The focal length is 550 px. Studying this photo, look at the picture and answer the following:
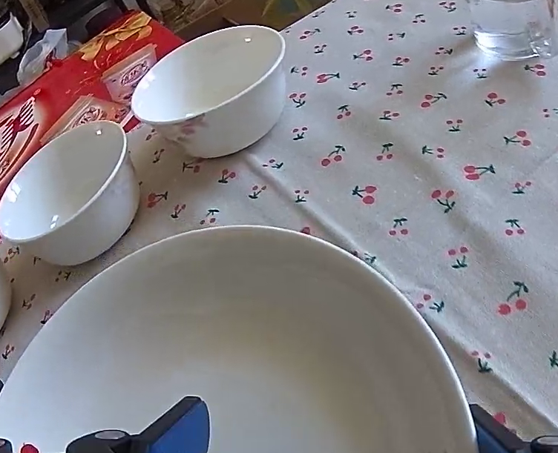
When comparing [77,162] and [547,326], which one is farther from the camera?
[77,162]

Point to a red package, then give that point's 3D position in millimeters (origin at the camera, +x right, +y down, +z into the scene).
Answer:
(54, 109), at (-273, -146, 623)

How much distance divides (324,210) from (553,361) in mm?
155

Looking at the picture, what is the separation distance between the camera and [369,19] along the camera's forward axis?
444mm

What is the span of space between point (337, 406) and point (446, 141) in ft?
0.724

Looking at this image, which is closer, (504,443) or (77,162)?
(504,443)

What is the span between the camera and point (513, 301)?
0.788 ft

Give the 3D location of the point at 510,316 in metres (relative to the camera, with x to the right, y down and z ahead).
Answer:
(0.106, 0.041, 0.236)

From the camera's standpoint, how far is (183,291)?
170mm

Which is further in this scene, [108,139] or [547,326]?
[108,139]

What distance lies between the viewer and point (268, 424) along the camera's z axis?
15.0cm

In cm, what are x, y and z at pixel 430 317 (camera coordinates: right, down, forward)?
(7.1, 4.2, 24.9)

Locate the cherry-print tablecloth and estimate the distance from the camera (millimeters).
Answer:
(536, 220), 263 millimeters

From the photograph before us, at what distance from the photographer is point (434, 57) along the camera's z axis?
0.381m

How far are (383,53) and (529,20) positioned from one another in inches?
4.61

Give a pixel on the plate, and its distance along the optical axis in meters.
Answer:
(240,383), 0.159 meters

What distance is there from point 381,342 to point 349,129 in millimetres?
239

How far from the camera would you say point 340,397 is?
14.4cm

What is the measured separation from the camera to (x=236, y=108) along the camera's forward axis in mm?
333

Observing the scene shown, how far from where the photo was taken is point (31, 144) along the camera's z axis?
23.18 inches
